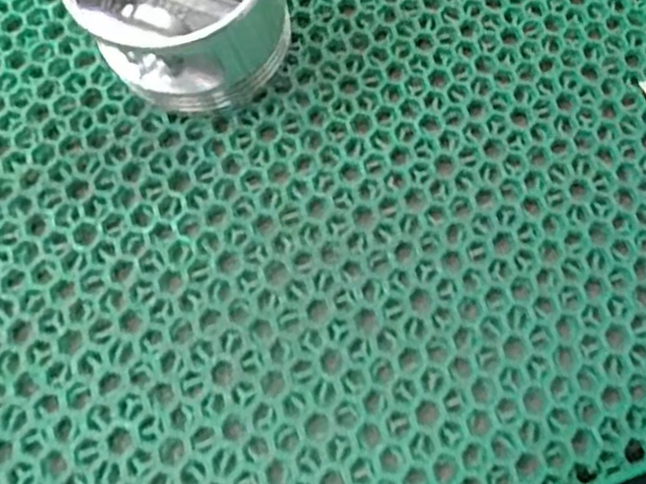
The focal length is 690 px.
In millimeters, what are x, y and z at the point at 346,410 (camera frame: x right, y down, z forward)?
(12, 64, 289)

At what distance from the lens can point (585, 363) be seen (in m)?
0.280

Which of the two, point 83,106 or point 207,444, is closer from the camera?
point 207,444

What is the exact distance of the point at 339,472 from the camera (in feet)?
0.934

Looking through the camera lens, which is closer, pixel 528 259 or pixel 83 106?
pixel 528 259

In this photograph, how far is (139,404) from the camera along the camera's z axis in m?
0.302

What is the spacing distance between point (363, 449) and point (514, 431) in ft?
0.193

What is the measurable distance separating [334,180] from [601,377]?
0.139 m

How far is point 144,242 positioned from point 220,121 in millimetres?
62

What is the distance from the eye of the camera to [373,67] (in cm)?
32.1

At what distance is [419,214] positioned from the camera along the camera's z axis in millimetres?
301

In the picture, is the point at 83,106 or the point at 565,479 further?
the point at 83,106

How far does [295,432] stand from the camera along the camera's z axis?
291 mm

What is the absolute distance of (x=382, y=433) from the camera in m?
0.285

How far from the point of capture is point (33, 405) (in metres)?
0.306

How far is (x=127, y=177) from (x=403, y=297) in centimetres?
13.2

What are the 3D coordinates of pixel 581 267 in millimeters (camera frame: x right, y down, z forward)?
(112, 11, 288)

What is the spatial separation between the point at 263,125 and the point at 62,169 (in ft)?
0.288

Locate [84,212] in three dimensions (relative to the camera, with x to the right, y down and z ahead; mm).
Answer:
(-99, -16, 321)

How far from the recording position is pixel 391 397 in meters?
0.287

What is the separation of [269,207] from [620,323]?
0.518 ft
